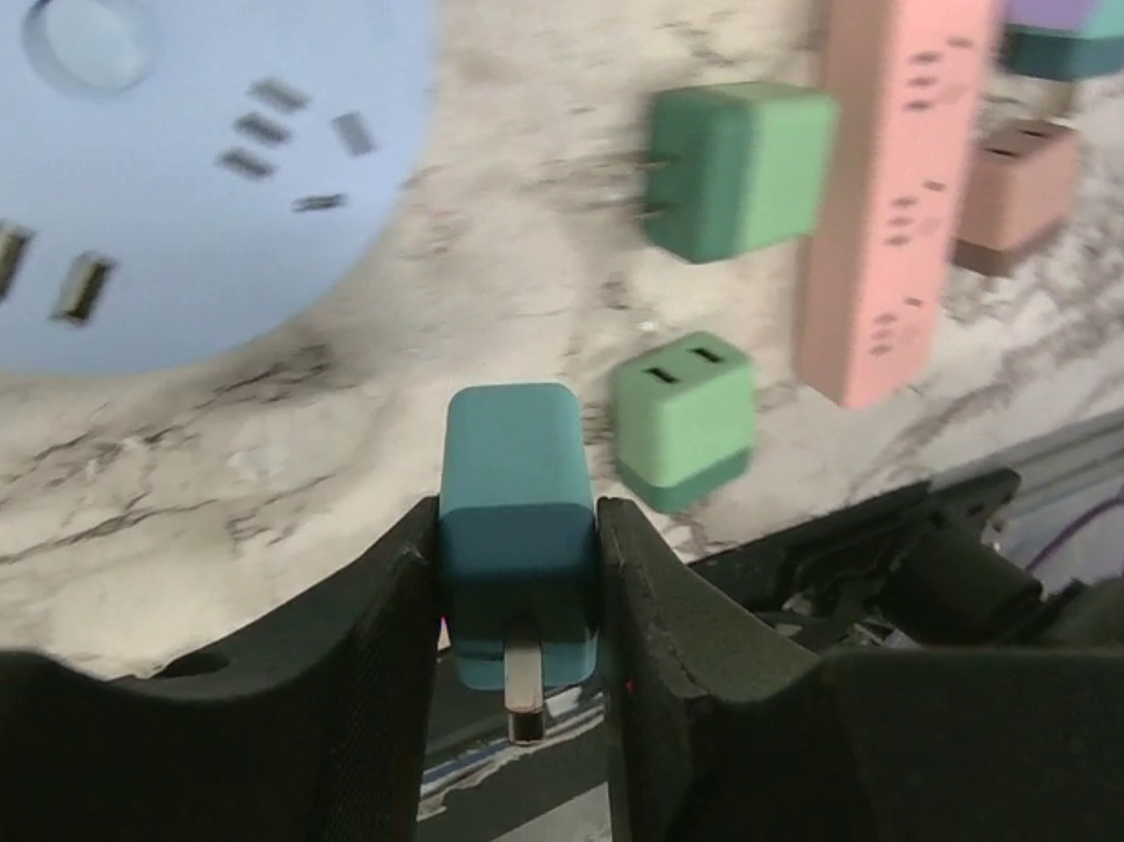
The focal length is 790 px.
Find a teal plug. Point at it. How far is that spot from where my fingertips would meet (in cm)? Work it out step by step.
Where the fingertips would meet: at (522, 514), depth ~ 14.9 cm
Teal plug: at (518, 514), depth ~ 12.7 cm
Ahead = object depth - fingertip depth = 12.7 - 14.9 = -2.2 cm
Right of the fingertips ~ 0.0 cm
Down from the fingertips ~ -0.3 cm
Total distance = sqrt(ahead**2 + right**2 + down**2) = sqrt((-2.2)**2 + 0.0**2 + (-0.3)**2) = 2.2 cm
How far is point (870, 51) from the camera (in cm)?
20.9
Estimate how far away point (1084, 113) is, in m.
0.323
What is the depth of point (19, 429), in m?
0.159
